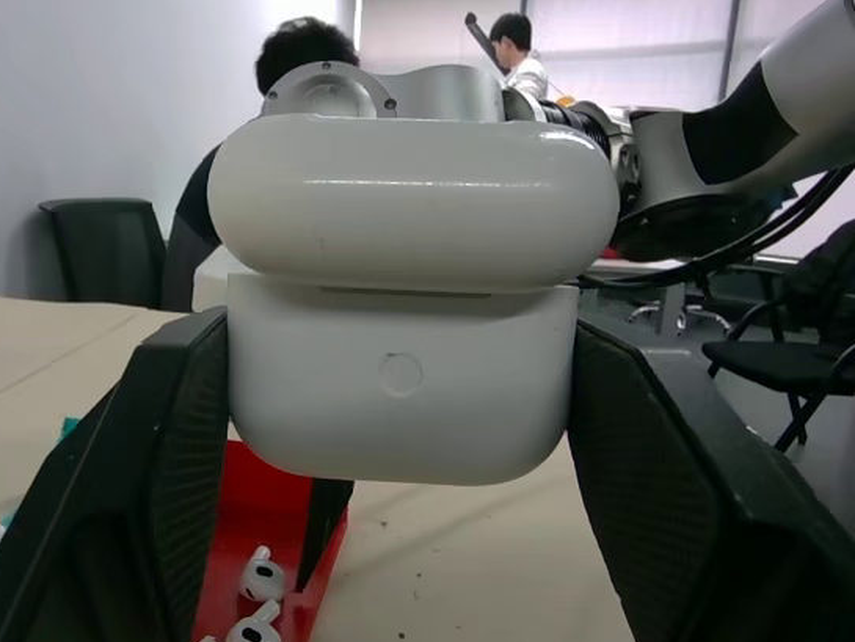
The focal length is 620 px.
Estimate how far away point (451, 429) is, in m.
0.09
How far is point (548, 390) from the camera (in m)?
0.09
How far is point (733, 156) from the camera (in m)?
0.30
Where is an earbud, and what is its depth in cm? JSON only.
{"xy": [261, 586], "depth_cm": 23.1}
